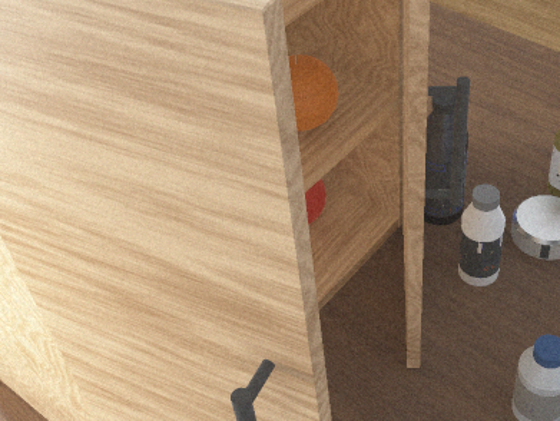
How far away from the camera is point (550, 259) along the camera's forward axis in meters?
0.938

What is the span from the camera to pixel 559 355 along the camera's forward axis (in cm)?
72.8

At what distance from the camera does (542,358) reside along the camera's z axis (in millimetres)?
729

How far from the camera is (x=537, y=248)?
0.930m

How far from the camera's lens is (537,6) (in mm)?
2640

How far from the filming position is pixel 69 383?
0.686m

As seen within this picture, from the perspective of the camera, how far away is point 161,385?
22.18 inches
